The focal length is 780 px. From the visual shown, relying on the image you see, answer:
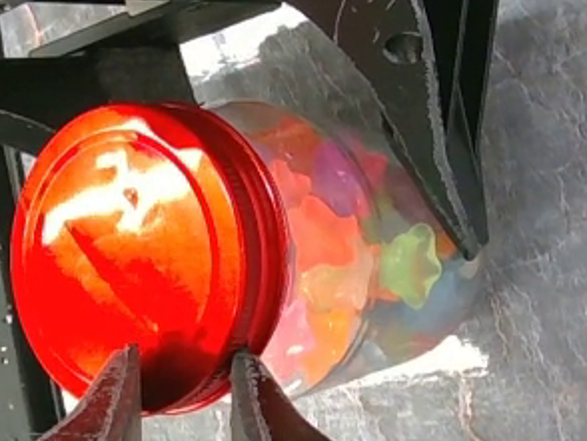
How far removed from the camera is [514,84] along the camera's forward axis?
25.2 cm

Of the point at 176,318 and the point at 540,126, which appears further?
the point at 540,126

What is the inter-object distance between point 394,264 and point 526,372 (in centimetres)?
8.6

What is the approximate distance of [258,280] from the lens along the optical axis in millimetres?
141

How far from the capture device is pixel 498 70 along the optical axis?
254mm

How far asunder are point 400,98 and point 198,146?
0.053 m

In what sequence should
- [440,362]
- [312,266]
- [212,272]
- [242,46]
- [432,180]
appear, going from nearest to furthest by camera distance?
1. [212,272]
2. [312,266]
3. [432,180]
4. [440,362]
5. [242,46]

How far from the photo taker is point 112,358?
14.0 cm

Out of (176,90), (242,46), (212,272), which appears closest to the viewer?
(212,272)

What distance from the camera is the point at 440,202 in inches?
7.87

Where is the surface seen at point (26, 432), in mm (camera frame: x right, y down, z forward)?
(-118, 94, 330)

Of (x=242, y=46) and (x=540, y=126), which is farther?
(x=242, y=46)

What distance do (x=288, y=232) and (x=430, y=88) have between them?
0.050 metres

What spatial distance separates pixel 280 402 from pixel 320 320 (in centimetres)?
5.3

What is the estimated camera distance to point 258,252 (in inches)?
5.52

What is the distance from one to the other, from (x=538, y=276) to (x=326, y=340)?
10.4 cm

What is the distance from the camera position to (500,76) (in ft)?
0.831

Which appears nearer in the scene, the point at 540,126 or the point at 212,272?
the point at 212,272

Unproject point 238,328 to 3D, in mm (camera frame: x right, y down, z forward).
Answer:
(-10, 19, 139)

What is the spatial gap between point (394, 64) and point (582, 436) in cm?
14.6

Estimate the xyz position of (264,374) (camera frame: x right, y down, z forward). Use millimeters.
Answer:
(-5, 26, 132)

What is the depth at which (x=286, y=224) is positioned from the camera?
146 mm

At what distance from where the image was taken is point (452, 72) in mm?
196
